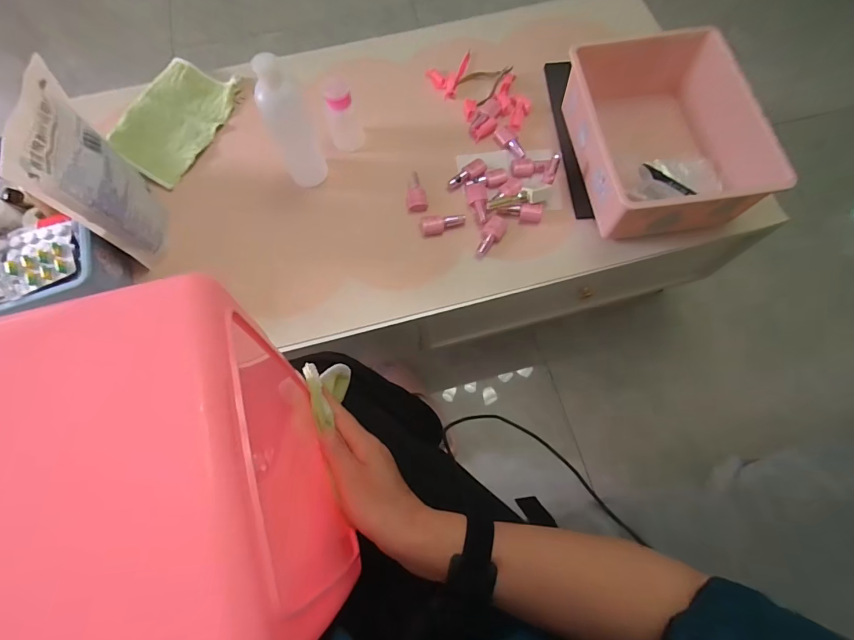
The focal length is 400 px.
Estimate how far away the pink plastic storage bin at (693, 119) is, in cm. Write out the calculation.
Opposite edges: (646, 37), (705, 228)
Actual size ≈ 32.1 cm
Apparent size = √((705 - 646)² + (228 - 37)²) = 200 px
Distance = focal length · actual size / apparent size = 400 · 32.1 / 200 = 64.2 cm
